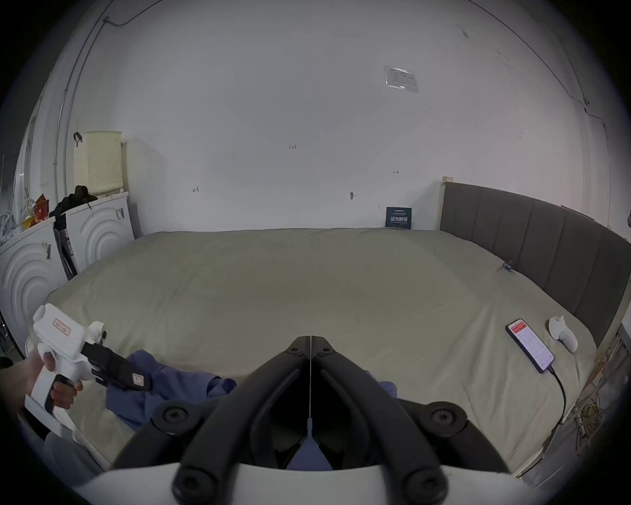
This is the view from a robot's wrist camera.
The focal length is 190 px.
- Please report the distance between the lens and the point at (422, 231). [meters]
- 1.039 m
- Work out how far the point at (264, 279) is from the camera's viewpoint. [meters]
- 0.531 m
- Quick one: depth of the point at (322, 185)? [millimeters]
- 1052 mm
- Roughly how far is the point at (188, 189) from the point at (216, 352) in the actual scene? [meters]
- 1.148 m
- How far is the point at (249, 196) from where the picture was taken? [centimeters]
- 106.6 cm
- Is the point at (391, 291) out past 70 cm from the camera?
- Nope
